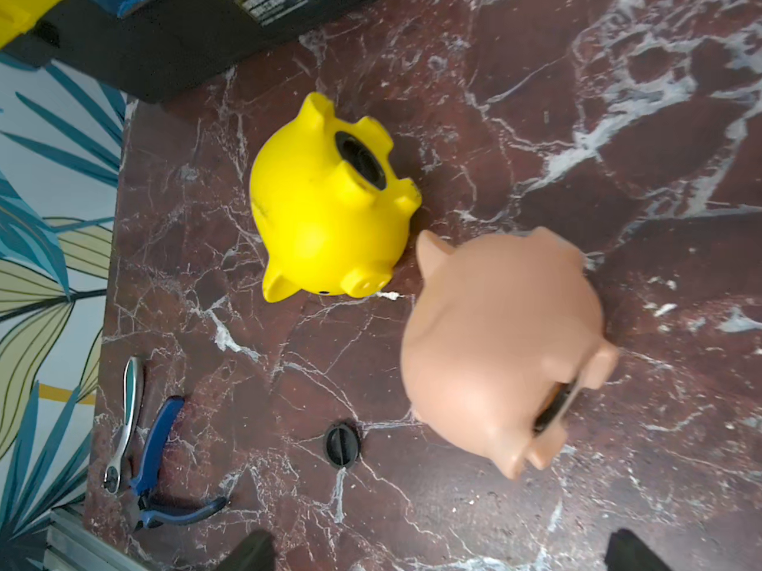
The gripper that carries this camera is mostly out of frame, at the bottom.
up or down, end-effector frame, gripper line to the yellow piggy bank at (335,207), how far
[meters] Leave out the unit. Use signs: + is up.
+0.040

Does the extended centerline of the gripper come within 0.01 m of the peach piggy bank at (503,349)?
no

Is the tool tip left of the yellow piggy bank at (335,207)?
no

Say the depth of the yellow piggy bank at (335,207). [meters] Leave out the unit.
0.238

